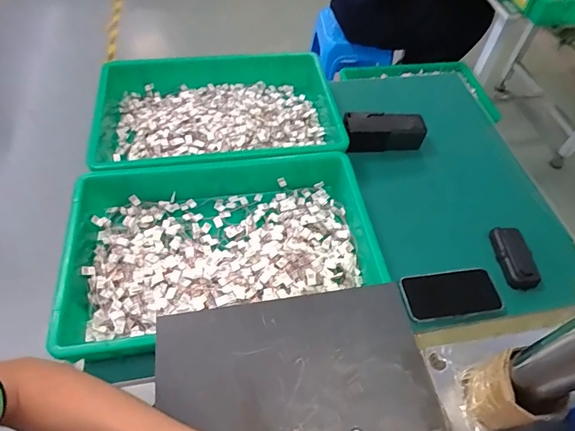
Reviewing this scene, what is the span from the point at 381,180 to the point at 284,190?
0.203 metres

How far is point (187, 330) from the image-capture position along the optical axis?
18.86 inches

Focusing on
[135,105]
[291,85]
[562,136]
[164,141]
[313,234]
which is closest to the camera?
[313,234]

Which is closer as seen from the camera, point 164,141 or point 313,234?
point 313,234

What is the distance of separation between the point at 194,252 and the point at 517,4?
1133mm

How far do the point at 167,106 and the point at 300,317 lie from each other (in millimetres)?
528

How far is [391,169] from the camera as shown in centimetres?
81.1

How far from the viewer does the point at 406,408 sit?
438mm

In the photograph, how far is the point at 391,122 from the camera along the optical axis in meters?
0.794

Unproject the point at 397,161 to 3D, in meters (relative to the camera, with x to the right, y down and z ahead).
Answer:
(0.221, -0.108, 0.820)

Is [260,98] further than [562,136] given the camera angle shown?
No

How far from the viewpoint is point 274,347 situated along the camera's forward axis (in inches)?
18.78

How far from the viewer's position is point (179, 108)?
30.95 inches

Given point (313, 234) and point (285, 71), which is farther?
point (285, 71)

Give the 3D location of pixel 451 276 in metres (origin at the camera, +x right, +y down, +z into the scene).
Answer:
(0.260, 0.097, 0.647)

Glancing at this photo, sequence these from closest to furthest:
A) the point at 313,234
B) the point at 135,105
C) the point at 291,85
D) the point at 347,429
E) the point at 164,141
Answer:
the point at 347,429
the point at 313,234
the point at 164,141
the point at 135,105
the point at 291,85

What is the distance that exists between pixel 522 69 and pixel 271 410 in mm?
2380

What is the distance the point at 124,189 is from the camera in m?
0.660

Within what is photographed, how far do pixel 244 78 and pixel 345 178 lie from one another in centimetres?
33.1

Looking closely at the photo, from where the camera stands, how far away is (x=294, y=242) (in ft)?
2.112

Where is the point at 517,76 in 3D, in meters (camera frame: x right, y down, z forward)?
(1.248, -0.751, 2.209)

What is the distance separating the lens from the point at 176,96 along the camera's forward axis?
2.719 ft

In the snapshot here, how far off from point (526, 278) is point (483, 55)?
1.016 meters
